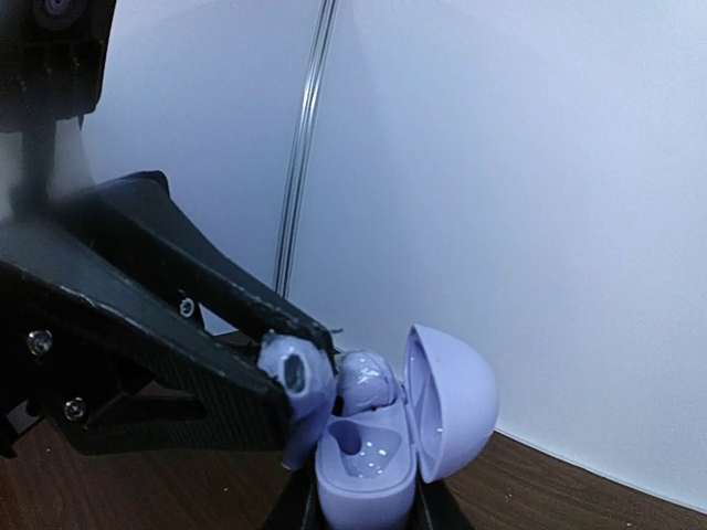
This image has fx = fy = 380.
Q: Along the viewing direction, how far away is the open charging case near [369, 458]? Use a full sentence.
A: The depth of the open charging case near [369, 458] is 6.7 cm.
Q: Depth estimate for the spot at pixel [304, 326], please. Use a full sentence.
A: The camera depth at the spot at pixel [304, 326] is 7.1 cm.
Q: Does the spot at pixel [51, 198] or the spot at pixel [291, 297] sit farther from the camera? Use a full sentence.
A: Given the spot at pixel [51, 198] and the spot at pixel [291, 297], the farther one from the lens is the spot at pixel [291, 297].
Q: Depth-wise, the spot at pixel [398, 72] or the spot at pixel [549, 364]: which comes first? Use a full sentence.
A: Weighing the spot at pixel [398, 72] against the spot at pixel [549, 364] for camera distance, the nearer is the spot at pixel [549, 364].
Q: How much farther into the scene does the spot at pixel [506, 499] lie than the spot at pixel [80, 92]? Use a full sentence.
A: In this image, the spot at pixel [506, 499] is behind the spot at pixel [80, 92] by roughly 34.6 cm.
Q: How far is it from the spot at pixel [304, 326] over to the open charging case near [369, 458]? Use a full sentence.
A: In the real scene, the spot at pixel [304, 326] and the open charging case near [369, 458] are separated by 2.9 cm, point to point.
Q: Checking: how far is the spot at pixel [549, 364] from the spot at pixel [398, 72]? Use a full sentence.
A: The spot at pixel [549, 364] and the spot at pixel [398, 72] sit about 62.0 cm from each other.
